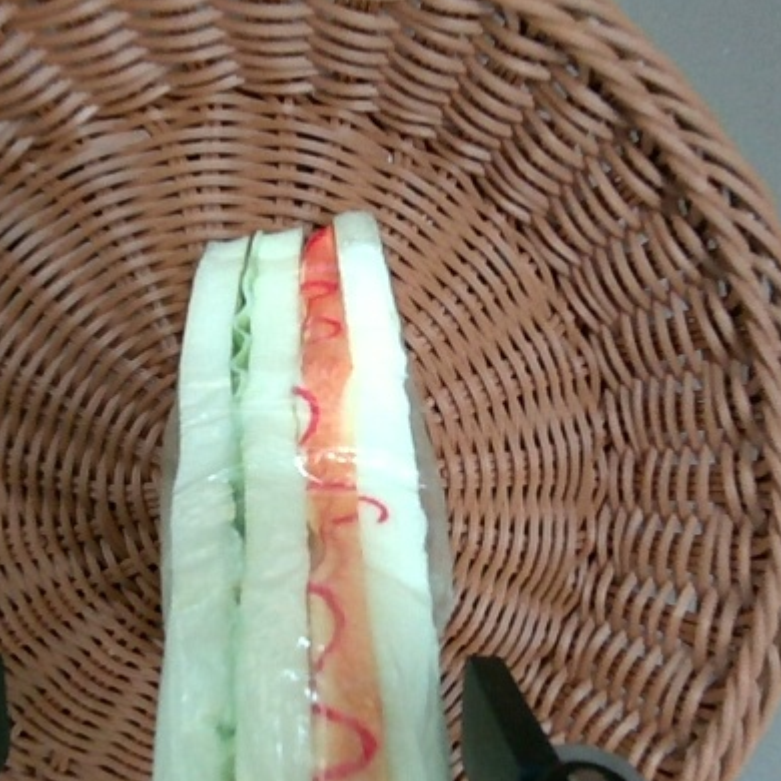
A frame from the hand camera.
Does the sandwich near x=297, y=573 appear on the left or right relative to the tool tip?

right

